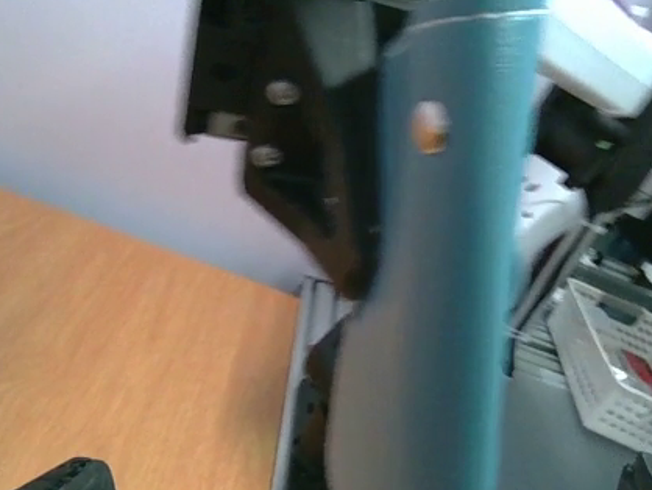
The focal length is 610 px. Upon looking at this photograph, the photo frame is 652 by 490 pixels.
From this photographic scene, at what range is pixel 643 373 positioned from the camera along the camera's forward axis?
3.029 feet

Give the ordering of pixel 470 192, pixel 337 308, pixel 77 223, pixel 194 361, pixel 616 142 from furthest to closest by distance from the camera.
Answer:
pixel 337 308, pixel 77 223, pixel 194 361, pixel 616 142, pixel 470 192

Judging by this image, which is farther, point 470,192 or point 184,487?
point 184,487

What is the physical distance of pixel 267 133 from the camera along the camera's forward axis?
17.8cm

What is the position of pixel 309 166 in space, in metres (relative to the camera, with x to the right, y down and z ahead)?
(-0.005, -0.023, 0.181)

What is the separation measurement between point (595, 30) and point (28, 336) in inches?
20.29

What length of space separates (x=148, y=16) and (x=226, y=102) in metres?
0.55

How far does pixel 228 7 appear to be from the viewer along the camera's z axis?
17.6cm

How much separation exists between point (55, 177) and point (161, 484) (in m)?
0.44

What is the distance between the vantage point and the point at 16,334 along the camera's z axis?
55.5 cm

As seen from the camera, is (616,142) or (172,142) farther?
(172,142)

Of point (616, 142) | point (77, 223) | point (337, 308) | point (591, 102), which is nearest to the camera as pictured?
point (591, 102)

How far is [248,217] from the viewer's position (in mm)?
776

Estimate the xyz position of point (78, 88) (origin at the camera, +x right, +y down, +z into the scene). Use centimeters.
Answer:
(-27.9, -17.7, 71.4)

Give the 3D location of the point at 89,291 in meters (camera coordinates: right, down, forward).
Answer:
(-0.243, 0.048, 0.642)

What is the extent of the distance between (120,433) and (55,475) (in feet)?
1.50

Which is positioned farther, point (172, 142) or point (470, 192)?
point (172, 142)

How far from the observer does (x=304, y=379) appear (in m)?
0.64

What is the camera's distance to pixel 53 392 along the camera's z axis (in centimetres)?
51.6

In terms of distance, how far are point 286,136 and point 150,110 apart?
58.9cm

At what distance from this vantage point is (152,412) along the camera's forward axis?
1.761 feet

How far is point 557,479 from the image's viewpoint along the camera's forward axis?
65.5cm

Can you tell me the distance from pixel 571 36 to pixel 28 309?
0.52 metres
